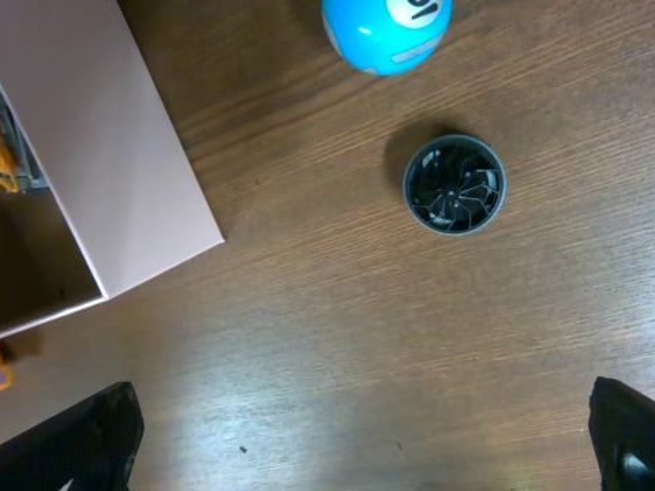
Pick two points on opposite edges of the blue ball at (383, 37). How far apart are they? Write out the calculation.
Physical size ~ 5.1 cm
Opposite edges: (329, 37), (441, 37)
Size in the image = 441 - 329 = 112 px
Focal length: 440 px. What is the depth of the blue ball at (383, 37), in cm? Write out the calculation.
Distance from the camera = focal length * physical size / size in the image = 440 * 5.1 / 112 = 20.0 cm
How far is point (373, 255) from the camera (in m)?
0.28
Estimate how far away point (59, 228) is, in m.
0.35
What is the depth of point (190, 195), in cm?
29.5
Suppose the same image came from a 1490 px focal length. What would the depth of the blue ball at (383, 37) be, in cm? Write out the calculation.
Distance from the camera = focal length * physical size / size in the image = 1490 * 5.1 / 112 = 67.8 cm
